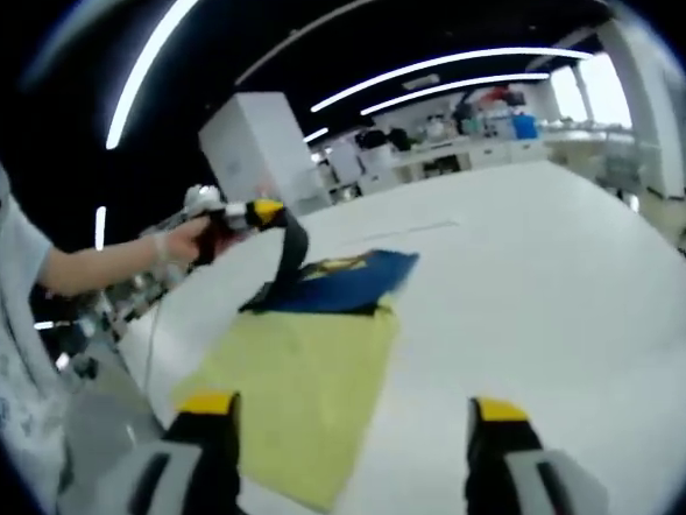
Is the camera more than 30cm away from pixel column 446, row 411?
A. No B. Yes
A
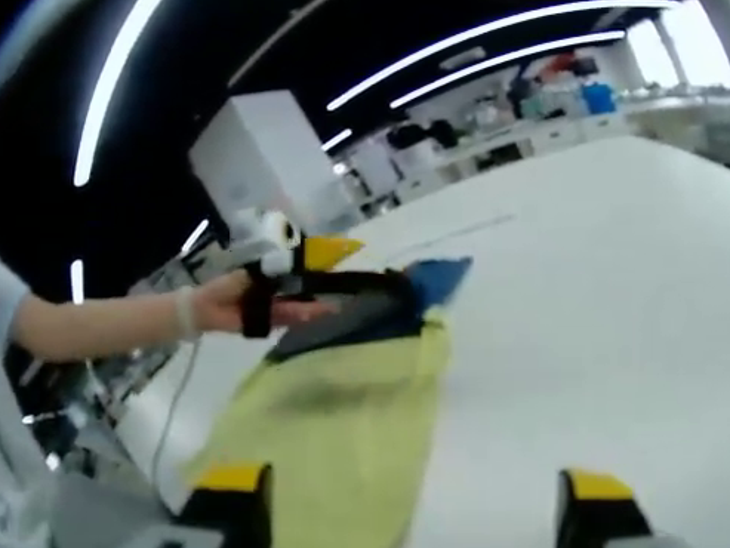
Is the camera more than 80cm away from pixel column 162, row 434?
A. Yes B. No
B
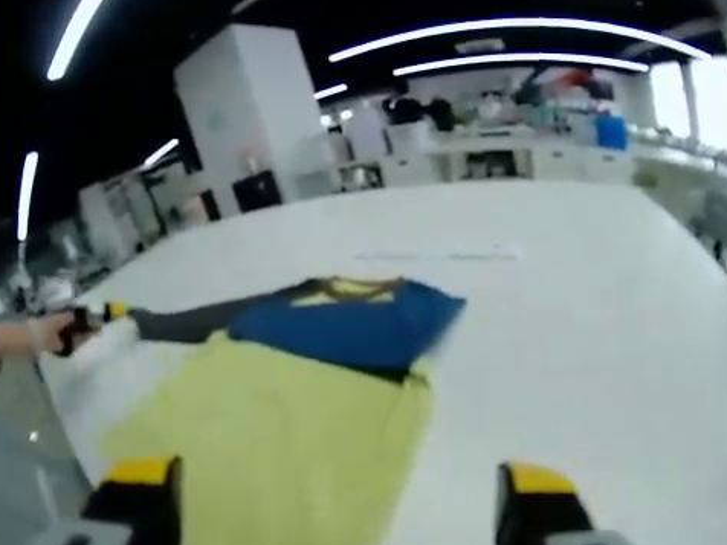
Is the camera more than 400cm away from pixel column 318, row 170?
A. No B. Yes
A
